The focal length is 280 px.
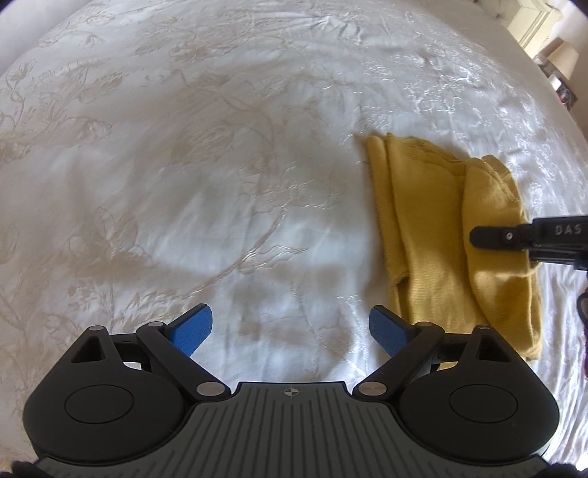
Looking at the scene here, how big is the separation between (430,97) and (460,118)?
54 mm

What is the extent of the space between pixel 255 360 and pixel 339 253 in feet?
0.32

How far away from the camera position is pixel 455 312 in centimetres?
20.4

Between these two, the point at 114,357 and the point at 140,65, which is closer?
the point at 114,357

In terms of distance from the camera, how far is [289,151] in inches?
8.80

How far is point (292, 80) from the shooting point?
26.0 centimetres

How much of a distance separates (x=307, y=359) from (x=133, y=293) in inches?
4.96

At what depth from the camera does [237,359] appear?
0.539ft

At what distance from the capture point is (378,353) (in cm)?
18.2

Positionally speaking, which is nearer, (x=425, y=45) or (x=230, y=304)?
(x=230, y=304)

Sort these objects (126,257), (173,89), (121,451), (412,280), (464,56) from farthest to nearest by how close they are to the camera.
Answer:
(464,56) → (173,89) → (412,280) → (126,257) → (121,451)

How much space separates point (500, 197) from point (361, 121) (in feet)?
0.53

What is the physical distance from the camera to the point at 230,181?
0.667ft

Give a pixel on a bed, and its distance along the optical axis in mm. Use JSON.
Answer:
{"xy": [220, 176], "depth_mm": 203}

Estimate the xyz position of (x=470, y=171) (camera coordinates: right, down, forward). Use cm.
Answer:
(18.7, -7.6, 23.1)

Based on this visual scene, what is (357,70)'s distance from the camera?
294 mm

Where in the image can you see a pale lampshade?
(562, 61)

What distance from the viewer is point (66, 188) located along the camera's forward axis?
17.0 centimetres

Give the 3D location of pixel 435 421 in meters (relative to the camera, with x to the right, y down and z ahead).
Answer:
(0.031, 0.037, 0.043)
